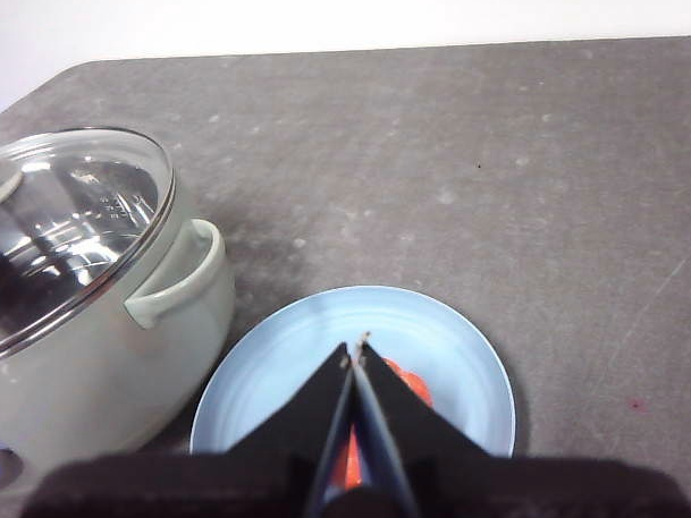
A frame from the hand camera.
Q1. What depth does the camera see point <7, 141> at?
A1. about 77.4 cm

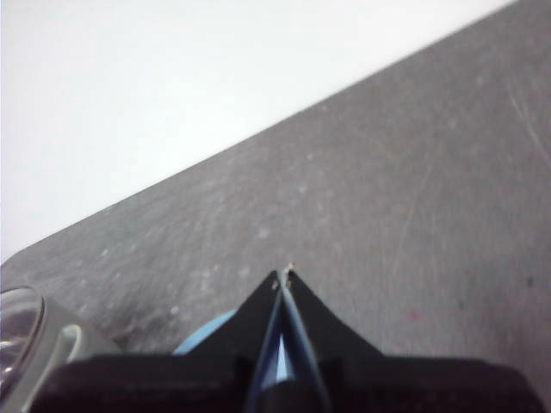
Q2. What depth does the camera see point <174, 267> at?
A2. about 56.2 cm

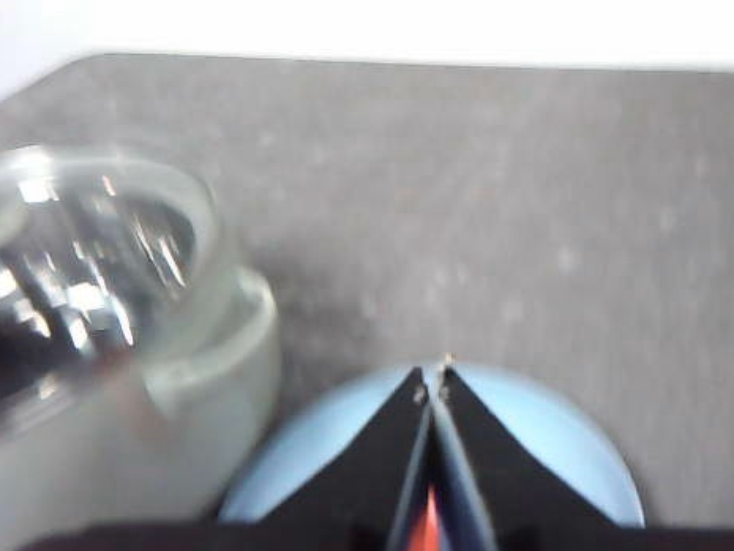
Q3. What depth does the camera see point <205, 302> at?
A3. about 34.0 cm

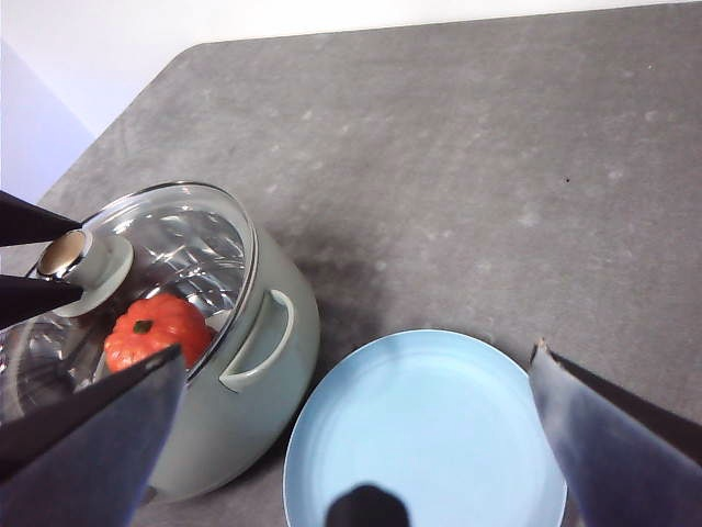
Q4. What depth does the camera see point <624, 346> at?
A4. about 36.4 cm

